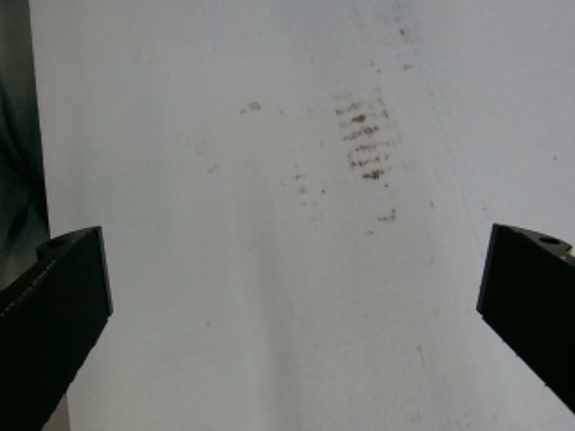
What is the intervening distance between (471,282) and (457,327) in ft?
0.11

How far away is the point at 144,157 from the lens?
0.933 ft

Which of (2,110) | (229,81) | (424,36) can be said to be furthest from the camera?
(2,110)

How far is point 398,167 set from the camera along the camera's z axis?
11.89 inches

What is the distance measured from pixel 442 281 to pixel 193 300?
0.18 metres

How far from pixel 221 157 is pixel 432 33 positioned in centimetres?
20.0

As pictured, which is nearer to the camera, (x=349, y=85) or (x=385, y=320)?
(x=385, y=320)

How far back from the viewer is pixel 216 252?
0.905ft

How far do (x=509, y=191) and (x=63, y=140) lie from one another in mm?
337

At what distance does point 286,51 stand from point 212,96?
70 millimetres

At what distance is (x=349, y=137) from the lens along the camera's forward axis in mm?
303

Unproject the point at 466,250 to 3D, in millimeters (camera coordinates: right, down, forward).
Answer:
(128, 25, 294)

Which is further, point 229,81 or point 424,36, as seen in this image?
point 424,36

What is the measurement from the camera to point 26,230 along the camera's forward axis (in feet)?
1.17

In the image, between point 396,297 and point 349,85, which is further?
point 349,85

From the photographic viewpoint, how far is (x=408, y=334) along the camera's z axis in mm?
277

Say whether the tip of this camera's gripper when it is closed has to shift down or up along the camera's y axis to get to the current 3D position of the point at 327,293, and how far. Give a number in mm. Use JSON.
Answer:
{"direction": "down", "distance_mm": 48}

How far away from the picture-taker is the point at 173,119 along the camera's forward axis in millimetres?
292

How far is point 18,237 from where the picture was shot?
1.143ft

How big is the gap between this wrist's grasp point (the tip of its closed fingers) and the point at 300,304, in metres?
0.17

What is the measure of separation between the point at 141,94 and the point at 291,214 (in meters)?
0.15

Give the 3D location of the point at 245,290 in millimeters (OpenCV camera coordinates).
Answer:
(-30, 52, 272)

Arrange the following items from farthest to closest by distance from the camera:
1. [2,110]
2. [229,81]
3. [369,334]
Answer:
[2,110], [229,81], [369,334]

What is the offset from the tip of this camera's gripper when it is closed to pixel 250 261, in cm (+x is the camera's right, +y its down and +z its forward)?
(-2.5, 2.6, 16.4)

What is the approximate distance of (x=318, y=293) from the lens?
10.91 inches

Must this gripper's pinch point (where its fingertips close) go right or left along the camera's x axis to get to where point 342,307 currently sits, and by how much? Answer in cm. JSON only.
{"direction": "right", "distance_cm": 3.9}

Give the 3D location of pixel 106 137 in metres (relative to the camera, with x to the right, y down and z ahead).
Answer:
(-0.137, -0.059, 0.284)
